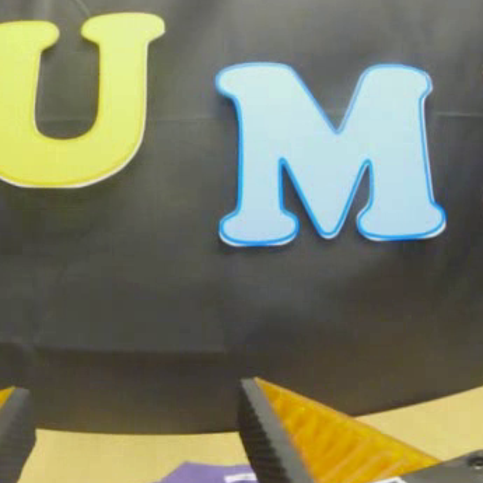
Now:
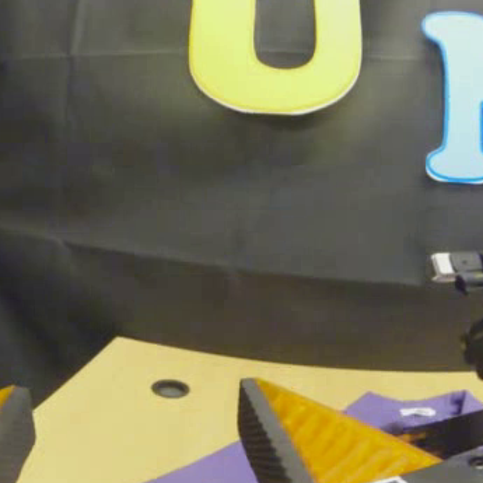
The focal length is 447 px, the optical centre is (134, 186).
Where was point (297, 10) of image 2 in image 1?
[82, 72]
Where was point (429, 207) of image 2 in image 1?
[227, 273]
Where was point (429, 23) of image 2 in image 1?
[224, 77]
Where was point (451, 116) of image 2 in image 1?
[246, 177]
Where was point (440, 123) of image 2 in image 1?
[234, 185]
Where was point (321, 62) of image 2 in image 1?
[102, 129]
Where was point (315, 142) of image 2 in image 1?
[104, 212]
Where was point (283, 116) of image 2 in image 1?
[64, 190]
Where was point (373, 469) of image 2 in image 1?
on the gripper
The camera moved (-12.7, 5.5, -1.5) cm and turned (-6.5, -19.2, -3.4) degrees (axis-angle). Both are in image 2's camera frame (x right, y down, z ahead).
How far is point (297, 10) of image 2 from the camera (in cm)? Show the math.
In image 1: (82, 72)
Lens distortion: too large to triangulate
Estimated depth ≈ 73.5 cm
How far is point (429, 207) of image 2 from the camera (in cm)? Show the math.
In image 1: (227, 273)
Lens distortion: too large to triangulate
Estimated depth ≈ 62.5 cm
